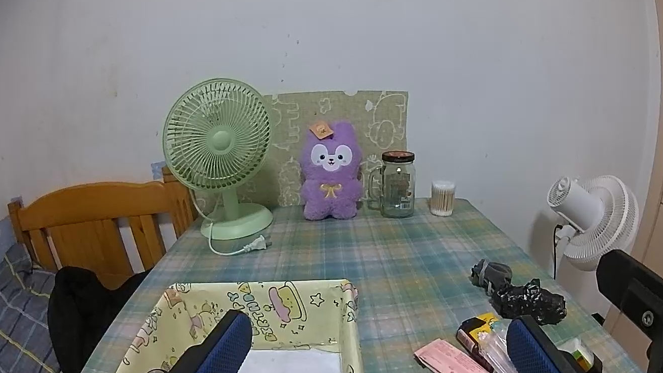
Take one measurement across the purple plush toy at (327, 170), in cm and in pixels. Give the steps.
Actual span ≈ 12.5 cm
Edges: (303, 171), (358, 170)
Span in pixels = √((358 - 303)² + (171 - 170)²) = 55 px
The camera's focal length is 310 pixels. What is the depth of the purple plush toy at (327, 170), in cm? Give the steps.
Depth = focal length × actual span / span in pixels = 310 × 12.5 / 55 = 70.5 cm
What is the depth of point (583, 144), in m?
0.826
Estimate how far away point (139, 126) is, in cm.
60.5
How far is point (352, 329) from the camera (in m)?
0.233
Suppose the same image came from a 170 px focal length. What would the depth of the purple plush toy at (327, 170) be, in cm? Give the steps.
Depth = focal length × actual span / span in pixels = 170 × 12.5 / 55 = 38.6 cm
